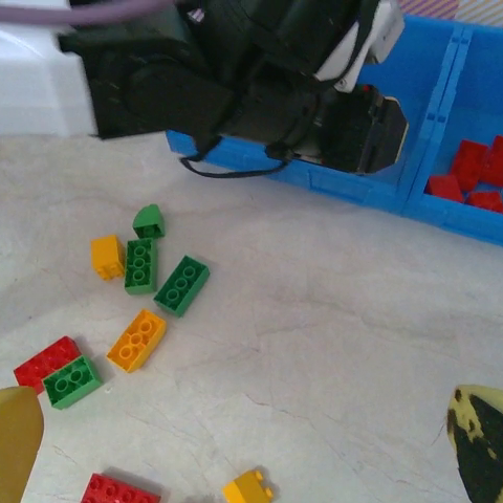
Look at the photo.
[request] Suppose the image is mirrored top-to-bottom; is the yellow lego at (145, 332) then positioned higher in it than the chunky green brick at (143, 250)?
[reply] yes
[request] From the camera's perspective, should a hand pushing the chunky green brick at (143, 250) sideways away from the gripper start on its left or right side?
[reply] right
